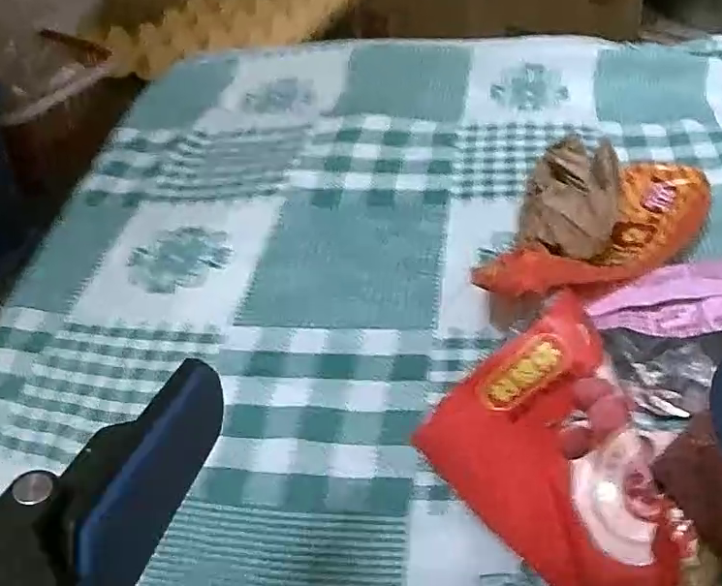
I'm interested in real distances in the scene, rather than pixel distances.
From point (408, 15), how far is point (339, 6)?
12.7cm

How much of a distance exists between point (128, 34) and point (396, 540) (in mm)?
628

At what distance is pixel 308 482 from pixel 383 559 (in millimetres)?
35

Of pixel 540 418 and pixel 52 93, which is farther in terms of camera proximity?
pixel 52 93

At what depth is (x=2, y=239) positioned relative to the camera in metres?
0.379

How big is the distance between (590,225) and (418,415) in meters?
0.097

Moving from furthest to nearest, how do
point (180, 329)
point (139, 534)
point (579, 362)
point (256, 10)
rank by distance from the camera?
point (256, 10) → point (180, 329) → point (579, 362) → point (139, 534)

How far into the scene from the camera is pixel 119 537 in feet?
0.250

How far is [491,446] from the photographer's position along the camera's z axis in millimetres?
156

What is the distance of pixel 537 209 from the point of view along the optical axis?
0.224 m

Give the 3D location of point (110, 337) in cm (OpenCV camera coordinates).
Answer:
(-10.5, 2.1, 23.7)

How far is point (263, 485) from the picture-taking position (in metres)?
0.186

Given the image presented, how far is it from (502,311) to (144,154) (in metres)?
0.230

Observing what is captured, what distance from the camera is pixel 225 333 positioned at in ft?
0.768

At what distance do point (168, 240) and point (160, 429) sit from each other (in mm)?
201

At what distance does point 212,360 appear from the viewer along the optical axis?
22.5cm

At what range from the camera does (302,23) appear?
59.0cm

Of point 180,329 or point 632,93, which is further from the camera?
point 632,93

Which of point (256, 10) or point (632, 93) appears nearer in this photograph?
point (632, 93)

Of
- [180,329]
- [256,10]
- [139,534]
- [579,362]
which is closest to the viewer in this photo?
[139,534]

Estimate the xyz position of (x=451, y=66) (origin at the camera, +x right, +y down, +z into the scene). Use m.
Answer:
(0.056, -0.146, 0.363)

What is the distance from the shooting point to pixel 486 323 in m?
0.224

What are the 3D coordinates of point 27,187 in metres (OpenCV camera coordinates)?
(-0.264, -0.070, 0.412)
